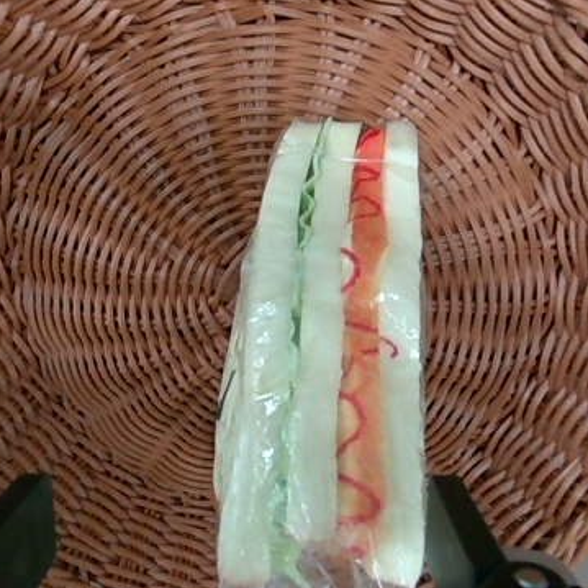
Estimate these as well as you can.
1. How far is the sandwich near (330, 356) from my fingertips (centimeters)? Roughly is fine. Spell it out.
four centimetres
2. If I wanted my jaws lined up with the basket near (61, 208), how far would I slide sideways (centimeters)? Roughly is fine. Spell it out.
eight centimetres left
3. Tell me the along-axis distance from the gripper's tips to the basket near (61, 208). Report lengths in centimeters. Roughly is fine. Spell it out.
ten centimetres
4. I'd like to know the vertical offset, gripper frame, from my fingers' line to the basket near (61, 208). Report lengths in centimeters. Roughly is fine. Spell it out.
seven centimetres up
